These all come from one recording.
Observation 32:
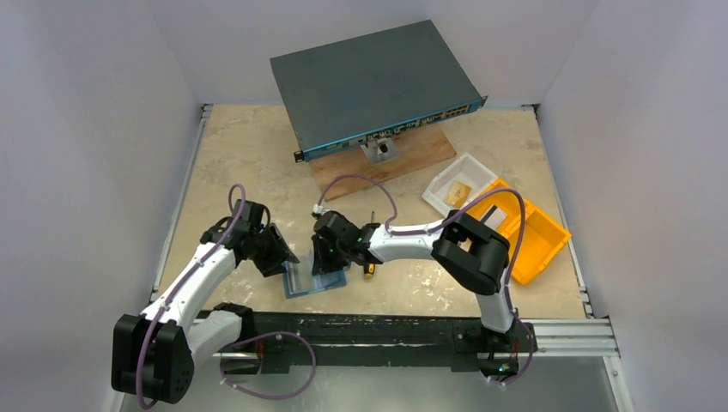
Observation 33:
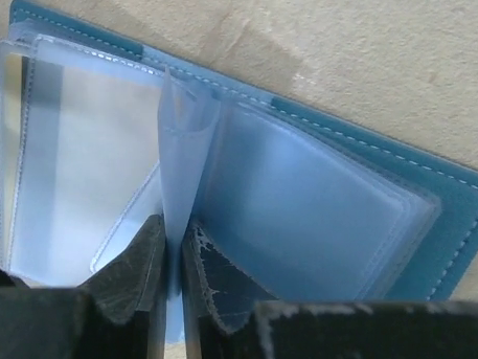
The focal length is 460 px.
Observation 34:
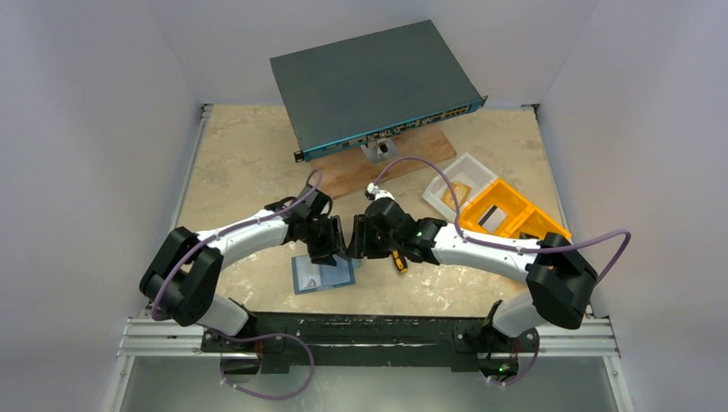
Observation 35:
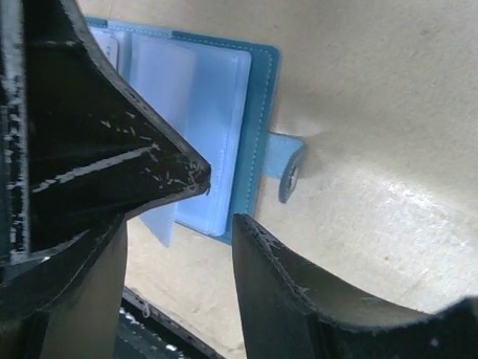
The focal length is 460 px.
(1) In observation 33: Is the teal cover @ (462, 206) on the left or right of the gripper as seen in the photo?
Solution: right
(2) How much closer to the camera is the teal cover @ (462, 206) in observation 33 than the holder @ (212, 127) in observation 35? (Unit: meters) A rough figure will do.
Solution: 0.12
